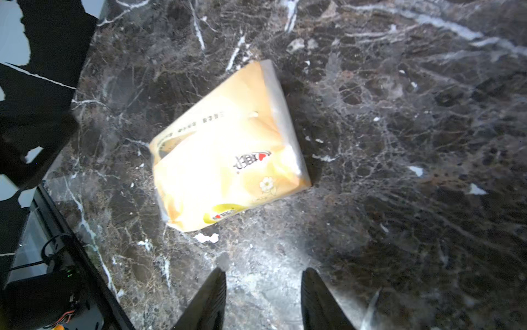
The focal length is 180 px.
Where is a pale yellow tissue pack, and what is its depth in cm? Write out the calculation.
Pixel: (229, 163)
Edge pixels: (201, 99), (243, 209)
Span in the image = √((243 − 201)² + (209 − 99)²) = 118 px
Real span ≈ 8.0 cm
Depth = focal length × real span ÷ span in the image = 180 × 8.0 ÷ 118 = 12.2 cm
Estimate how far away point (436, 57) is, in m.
0.12
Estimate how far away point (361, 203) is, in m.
0.13
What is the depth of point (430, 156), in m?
0.12
